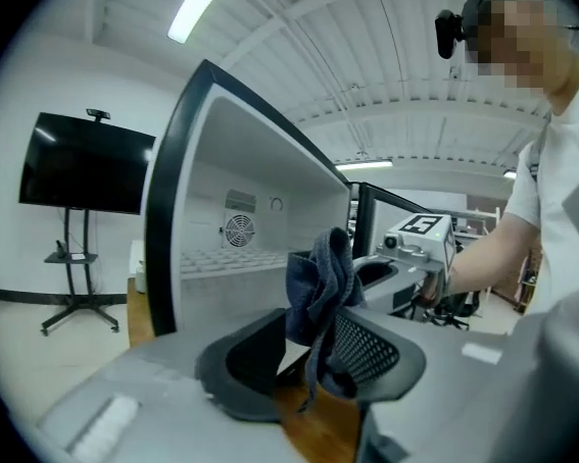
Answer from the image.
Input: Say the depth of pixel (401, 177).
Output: 2792 millimetres, roughly.
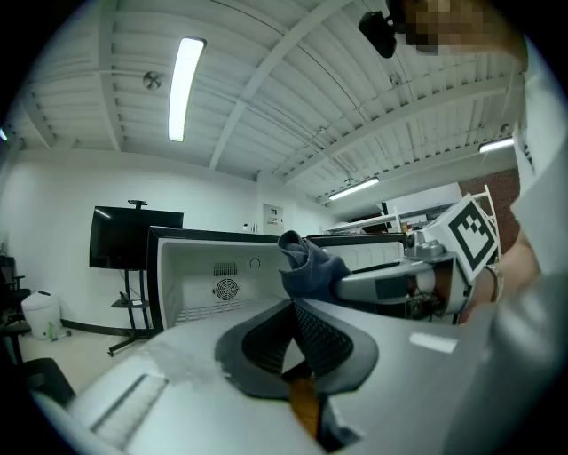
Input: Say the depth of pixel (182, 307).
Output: 324 millimetres, roughly.
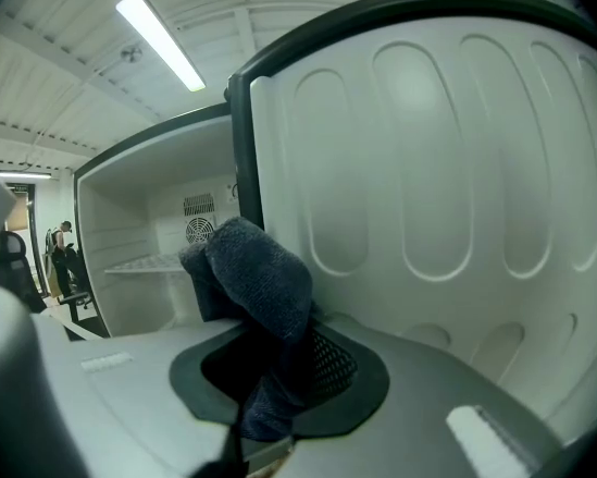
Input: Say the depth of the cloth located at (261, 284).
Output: 84 millimetres, roughly.
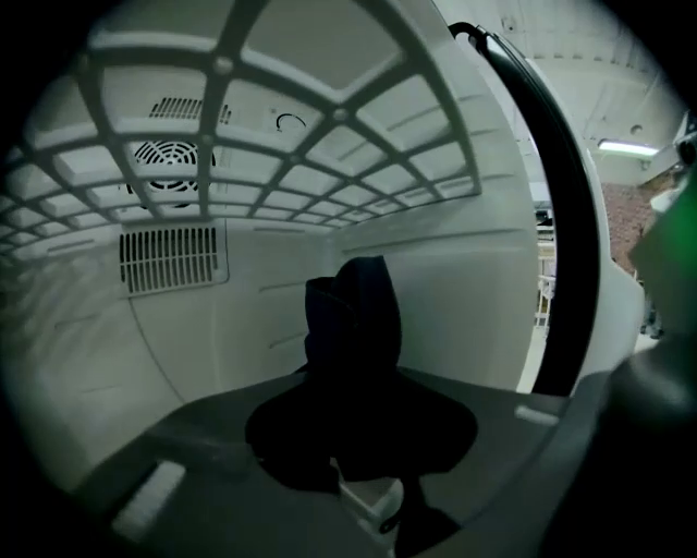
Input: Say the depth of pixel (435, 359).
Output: 131 millimetres, roughly.
